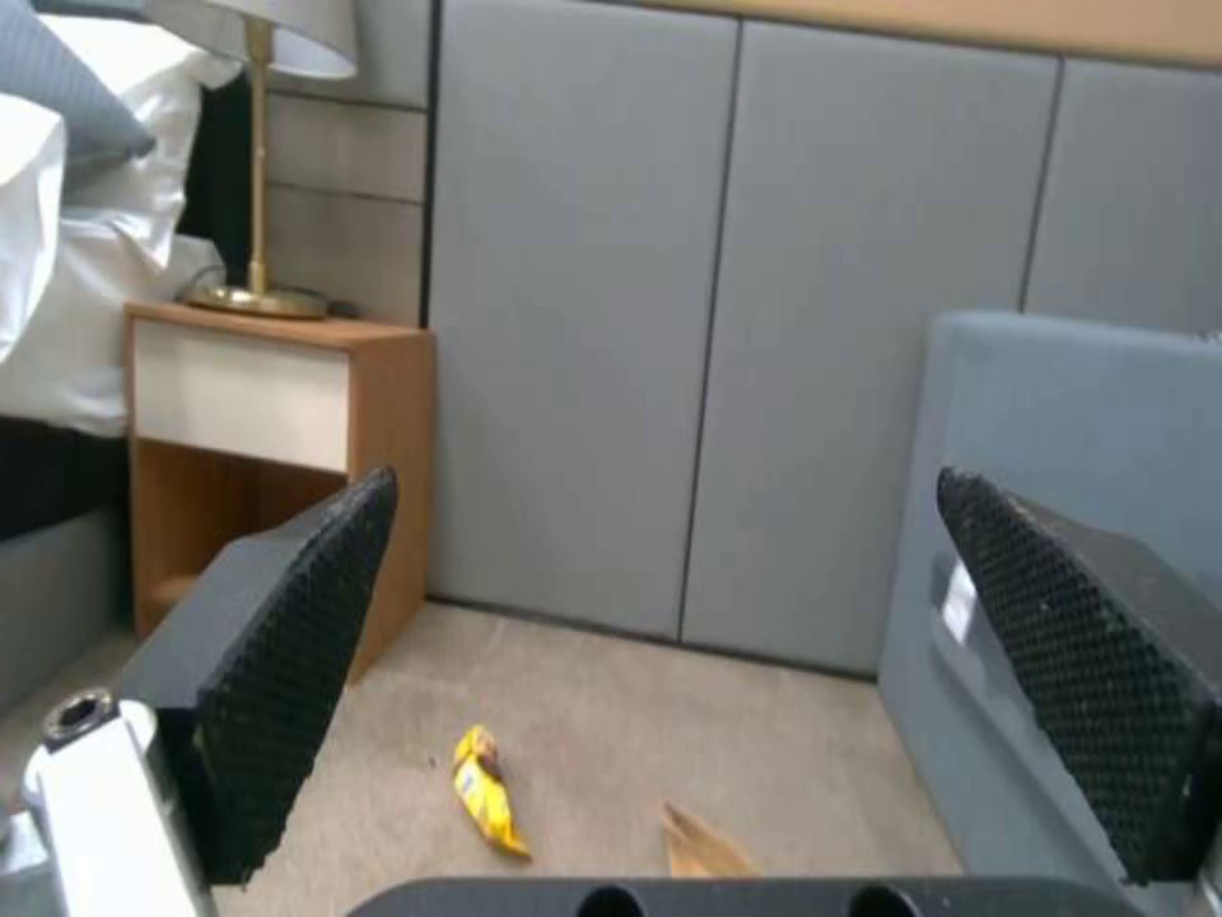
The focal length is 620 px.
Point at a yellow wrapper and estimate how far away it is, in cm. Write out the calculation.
Location: (477, 772)
Edge pixels: (465, 735), (501, 848)
Apparent size = sqrt((501 - 465)**2 + (848 - 735)**2) = 119 px
Actual size ~ 15.8 cm
Depth = focal length * actual size / apparent size = 620 * 15.8 / 119 = 82.3 cm
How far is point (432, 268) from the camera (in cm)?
128.8
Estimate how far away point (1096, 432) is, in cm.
100.9
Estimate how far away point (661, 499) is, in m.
1.333
